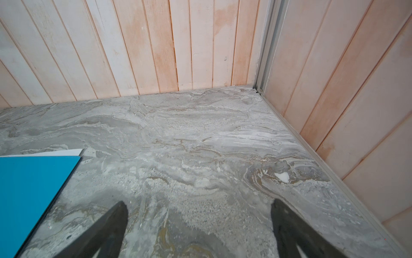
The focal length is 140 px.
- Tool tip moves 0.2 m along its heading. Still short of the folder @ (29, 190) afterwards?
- No.
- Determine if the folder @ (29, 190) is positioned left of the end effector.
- Yes.
